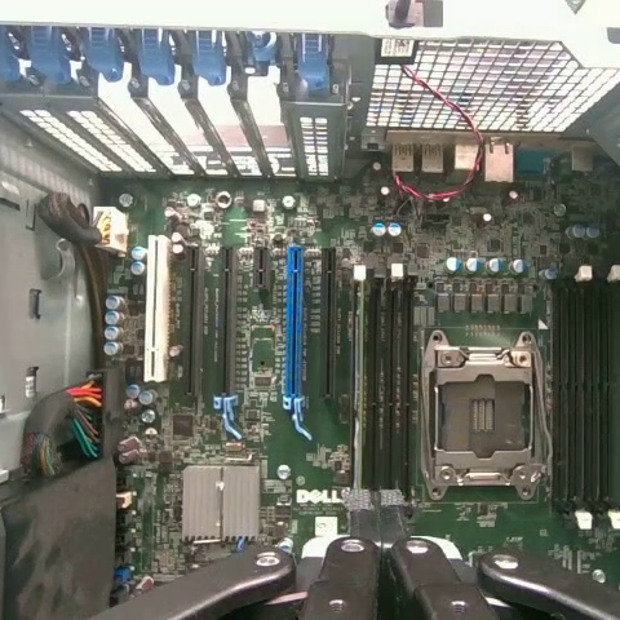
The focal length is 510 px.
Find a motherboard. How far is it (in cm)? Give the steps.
Pixel: (322, 341)
Edge pixels: (126, 378), (552, 373)
Span in pixels = sqrt((552 - 126)**2 + (378 - 373)**2) = 426 px
True span ~ 26.2 cm
Distance = focal length * true span / span in pixels = 510 * 26.2 / 426 = 31.4 cm
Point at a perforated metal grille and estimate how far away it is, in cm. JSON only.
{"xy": [512, 84], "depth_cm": 23.3}
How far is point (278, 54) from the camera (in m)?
0.202
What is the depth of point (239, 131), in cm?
24.1
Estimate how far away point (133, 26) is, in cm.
16.7
